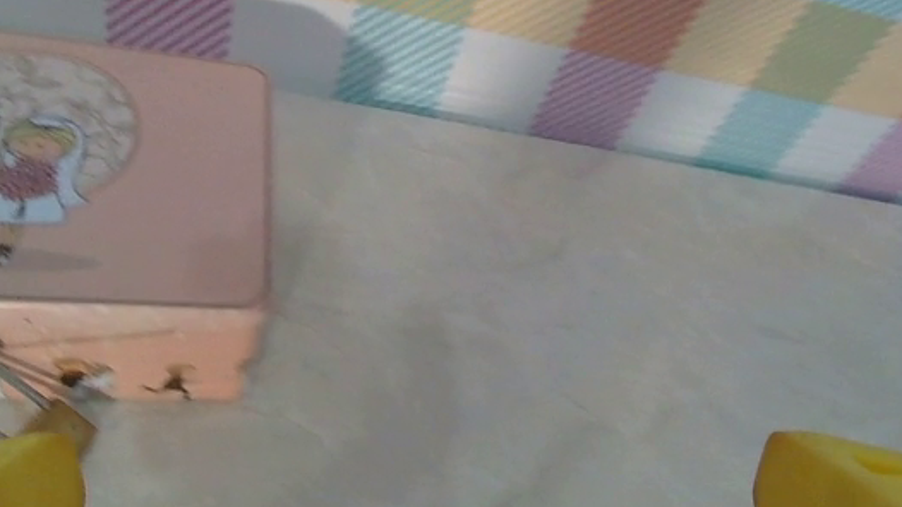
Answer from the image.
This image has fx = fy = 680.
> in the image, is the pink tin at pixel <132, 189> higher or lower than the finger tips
higher
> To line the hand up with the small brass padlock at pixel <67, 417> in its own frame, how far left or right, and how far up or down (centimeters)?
left 15.5 centimeters and down 14.0 centimeters
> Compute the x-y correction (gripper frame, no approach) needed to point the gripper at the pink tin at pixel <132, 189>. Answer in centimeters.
left 13.1 centimeters and down 5.4 centimeters
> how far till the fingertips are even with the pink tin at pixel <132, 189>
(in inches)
8.7 inches
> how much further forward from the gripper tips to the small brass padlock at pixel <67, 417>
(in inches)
6.4 inches
